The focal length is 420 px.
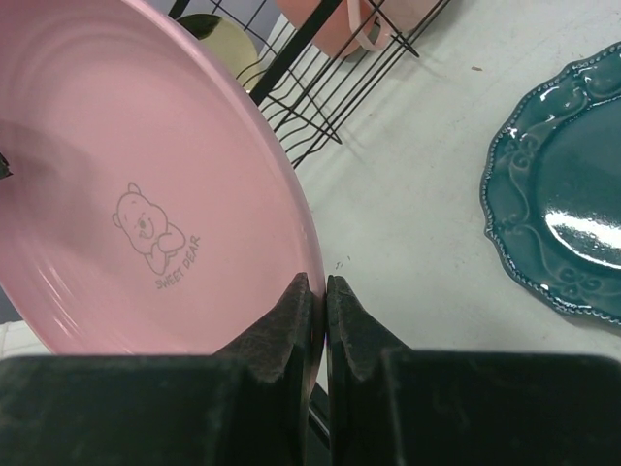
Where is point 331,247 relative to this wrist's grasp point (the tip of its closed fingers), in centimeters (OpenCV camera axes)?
(2.0, -0.3, 31.3)

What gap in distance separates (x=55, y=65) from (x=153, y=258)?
8.5cm

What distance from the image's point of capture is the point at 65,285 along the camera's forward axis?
0.226m

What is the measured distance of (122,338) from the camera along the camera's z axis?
22.0 cm

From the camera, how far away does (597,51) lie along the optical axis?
32.3 centimetres

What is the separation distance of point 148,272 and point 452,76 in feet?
1.155

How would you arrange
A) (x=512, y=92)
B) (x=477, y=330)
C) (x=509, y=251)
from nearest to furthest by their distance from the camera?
(x=509, y=251), (x=477, y=330), (x=512, y=92)

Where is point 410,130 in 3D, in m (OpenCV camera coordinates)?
(0.104, -0.105, 0.430)

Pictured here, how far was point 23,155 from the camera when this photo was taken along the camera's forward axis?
19.7 centimetres

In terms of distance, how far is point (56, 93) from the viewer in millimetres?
173

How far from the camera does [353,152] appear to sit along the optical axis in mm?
477

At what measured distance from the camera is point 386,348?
0.082 meters

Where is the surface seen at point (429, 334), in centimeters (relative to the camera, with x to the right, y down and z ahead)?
(10.3, 8.7, 35.8)

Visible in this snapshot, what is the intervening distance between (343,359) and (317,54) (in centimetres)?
54.9

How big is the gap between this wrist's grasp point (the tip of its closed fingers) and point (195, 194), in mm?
59

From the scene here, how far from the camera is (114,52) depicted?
15.0 cm

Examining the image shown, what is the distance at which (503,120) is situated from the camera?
36.3cm

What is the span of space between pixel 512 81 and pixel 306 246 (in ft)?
1.099

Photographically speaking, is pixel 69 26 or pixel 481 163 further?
pixel 481 163

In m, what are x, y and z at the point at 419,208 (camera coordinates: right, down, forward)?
(0.105, -0.024, 0.398)

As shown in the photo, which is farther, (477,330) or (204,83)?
(477,330)

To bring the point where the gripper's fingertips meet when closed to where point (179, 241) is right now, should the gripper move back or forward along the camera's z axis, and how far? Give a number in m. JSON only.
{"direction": "forward", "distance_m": 0.029}

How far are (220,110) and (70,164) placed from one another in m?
0.095

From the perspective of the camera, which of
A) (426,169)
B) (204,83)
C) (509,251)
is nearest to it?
(204,83)

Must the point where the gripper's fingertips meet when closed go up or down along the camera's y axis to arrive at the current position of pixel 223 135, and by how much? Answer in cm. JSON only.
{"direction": "up", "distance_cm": 5.1}

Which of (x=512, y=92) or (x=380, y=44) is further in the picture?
(x=380, y=44)

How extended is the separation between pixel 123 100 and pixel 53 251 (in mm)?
107
